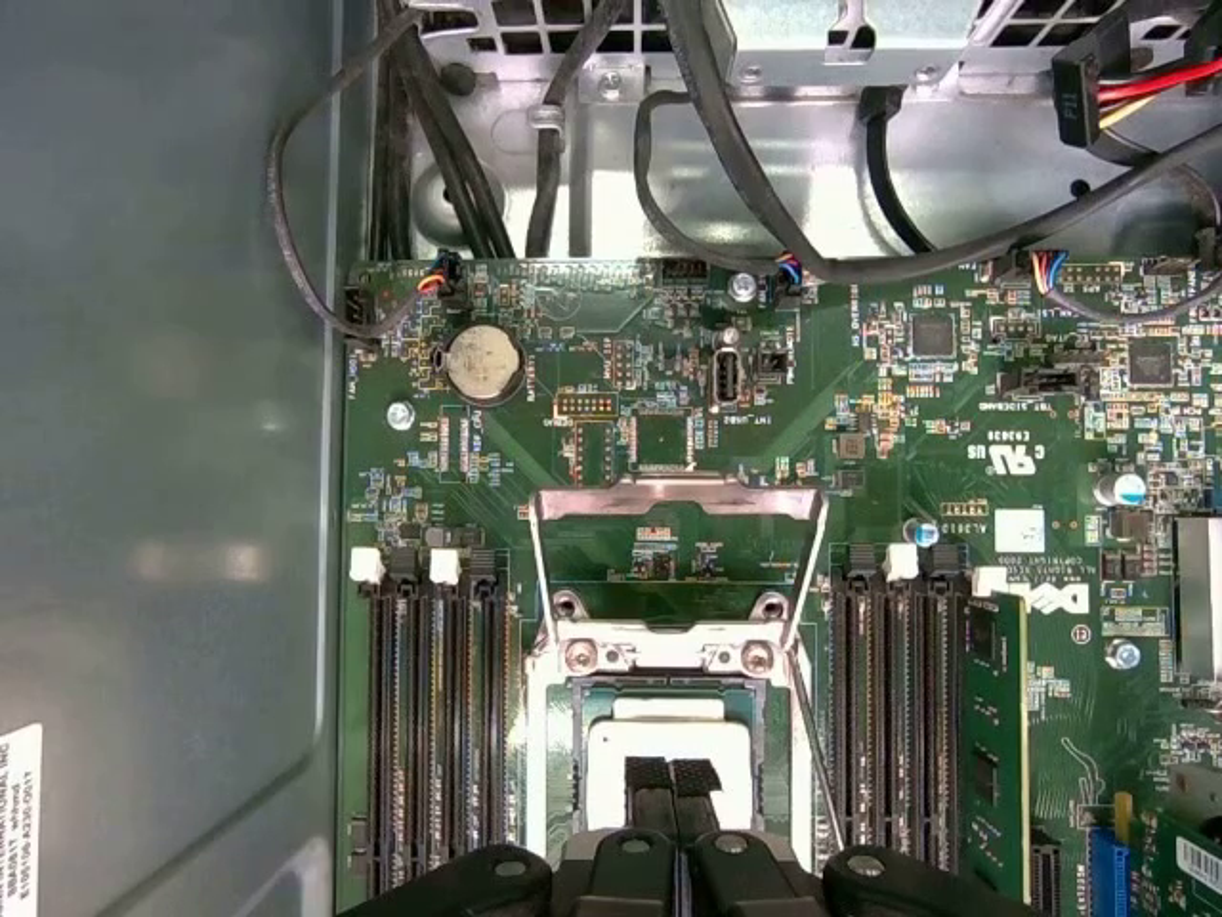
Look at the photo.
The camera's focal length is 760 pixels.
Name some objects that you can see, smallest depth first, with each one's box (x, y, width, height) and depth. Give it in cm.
black cable: [663, 0, 559, 285]; 13.8 cm
green motherboard: [338, 260, 884, 653]; 17.4 cm
black cable: [1044, 271, 178, 54]; 18.8 cm
blue connector: [1088, 827, 42, 90]; 19.1 cm
black RAM slot: [930, 588, 32, 283]; 19.7 cm
black RAM slot: [907, 590, 27, 272]; 19.7 cm
black RAM slot: [884, 583, 31, 271]; 19.9 cm
black RAM slot: [850, 583, 28, 261]; 19.9 cm
black RAM slot: [863, 588, 31, 258]; 20.0 cm
black RAM slot: [831, 581, 26, 263]; 20.0 cm
black cable: [525, 0, 103, 258]; 20.2 cm
black RAM slot: [369, 586, 36, 308]; 20.4 cm
black RAM slot: [472, 571, 38, 273]; 20.4 cm
black cable: [857, 86, 77, 166]; 21.4 cm
black cable: [403, 31, 113, 227]; 22.0 cm

